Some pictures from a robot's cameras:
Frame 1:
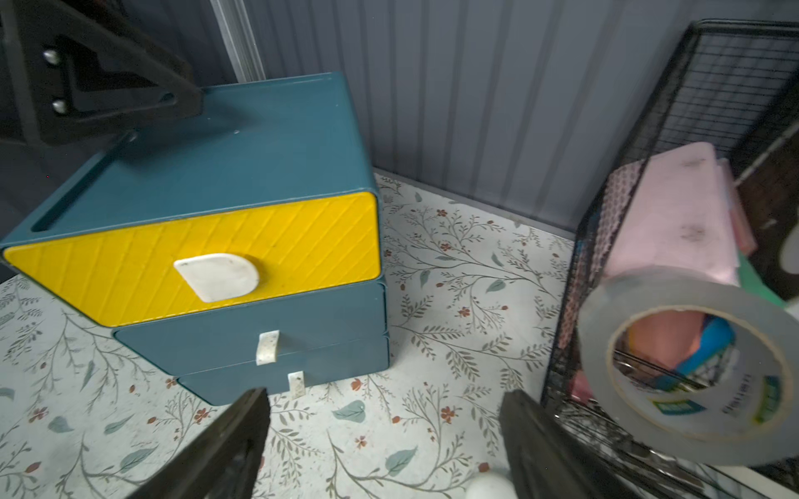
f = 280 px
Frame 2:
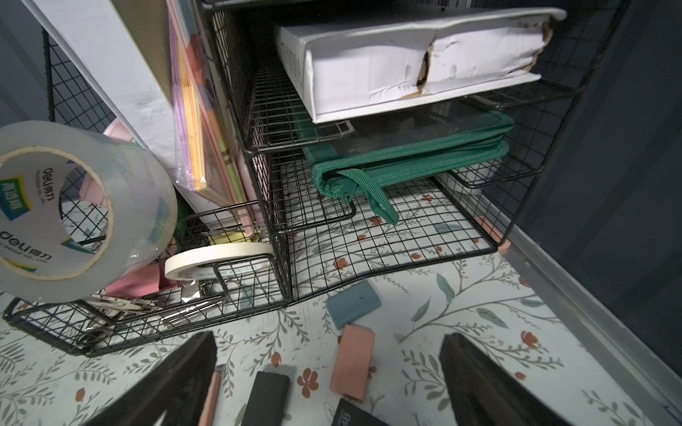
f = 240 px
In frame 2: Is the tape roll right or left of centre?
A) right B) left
B) left
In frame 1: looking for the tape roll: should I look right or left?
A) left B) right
B) right
